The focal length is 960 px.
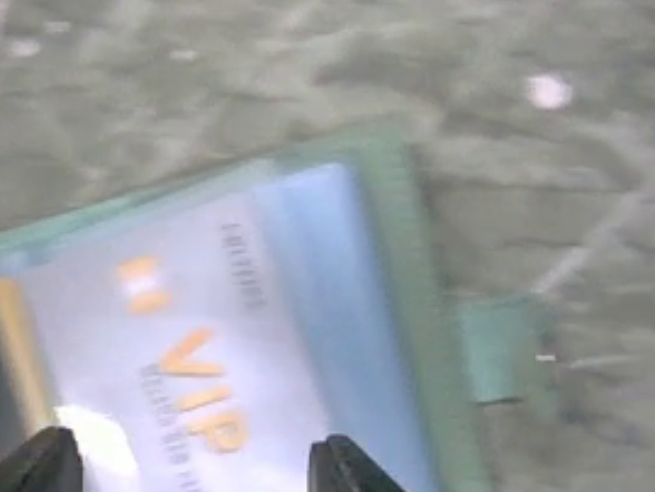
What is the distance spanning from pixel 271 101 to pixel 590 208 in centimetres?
6.9

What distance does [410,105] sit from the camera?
204 mm

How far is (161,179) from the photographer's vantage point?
0.21 metres

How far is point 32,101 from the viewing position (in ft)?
0.69

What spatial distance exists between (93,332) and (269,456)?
0.159ft

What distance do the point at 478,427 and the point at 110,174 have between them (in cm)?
9.8

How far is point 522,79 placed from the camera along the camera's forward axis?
0.663 ft

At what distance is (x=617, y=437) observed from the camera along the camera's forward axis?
207mm

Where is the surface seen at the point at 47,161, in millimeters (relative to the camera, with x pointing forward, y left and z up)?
(212, 63, 19)

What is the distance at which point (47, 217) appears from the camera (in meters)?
0.21

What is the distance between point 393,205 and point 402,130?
1.6 cm

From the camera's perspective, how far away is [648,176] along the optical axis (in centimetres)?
20.2

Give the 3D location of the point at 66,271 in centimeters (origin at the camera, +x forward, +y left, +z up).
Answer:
(21.3, 5.9, -0.6)

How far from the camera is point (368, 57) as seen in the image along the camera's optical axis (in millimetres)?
204

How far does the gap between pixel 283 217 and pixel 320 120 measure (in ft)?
0.07

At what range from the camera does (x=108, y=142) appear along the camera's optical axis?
0.21m

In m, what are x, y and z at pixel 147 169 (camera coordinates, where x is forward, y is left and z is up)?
(0.210, 0.040, 0.017)

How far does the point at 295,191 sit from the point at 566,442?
79mm
